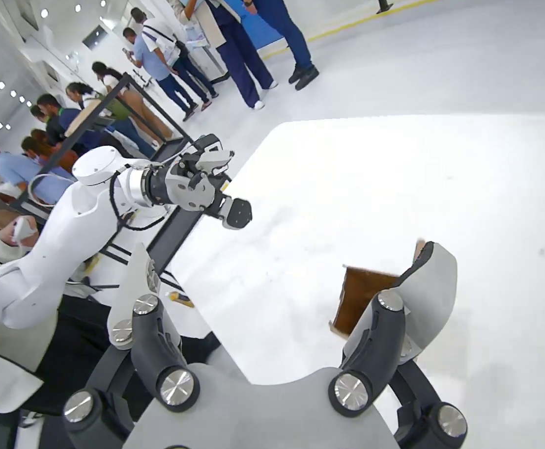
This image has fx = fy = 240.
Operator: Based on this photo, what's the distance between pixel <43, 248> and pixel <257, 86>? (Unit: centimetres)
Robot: 319.5 cm
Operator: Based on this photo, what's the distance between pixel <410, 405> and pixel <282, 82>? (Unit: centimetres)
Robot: 332.4 cm
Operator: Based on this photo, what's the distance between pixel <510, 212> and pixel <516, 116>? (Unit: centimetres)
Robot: 19.0 cm
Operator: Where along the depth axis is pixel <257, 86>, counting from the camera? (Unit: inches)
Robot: 118.5 in
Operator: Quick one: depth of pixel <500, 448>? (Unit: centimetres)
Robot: 19.3 cm
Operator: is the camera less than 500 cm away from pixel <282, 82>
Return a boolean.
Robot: true
